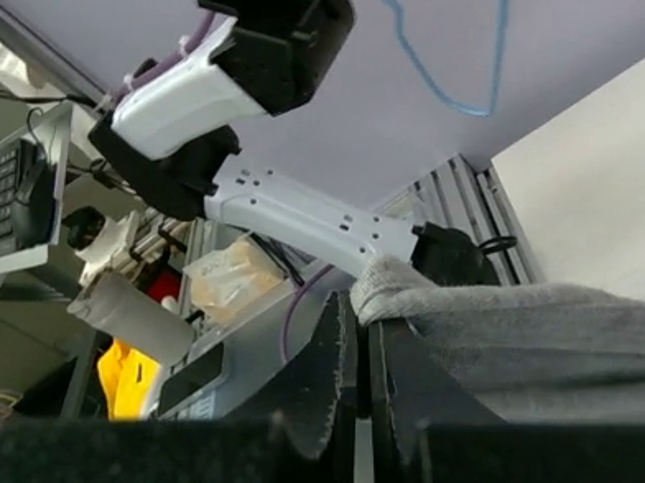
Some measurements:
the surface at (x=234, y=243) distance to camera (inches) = 40.8
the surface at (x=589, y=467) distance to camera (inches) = 1.3
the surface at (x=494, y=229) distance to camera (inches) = 30.9
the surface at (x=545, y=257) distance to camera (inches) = 26.8
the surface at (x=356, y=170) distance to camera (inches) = 36.1
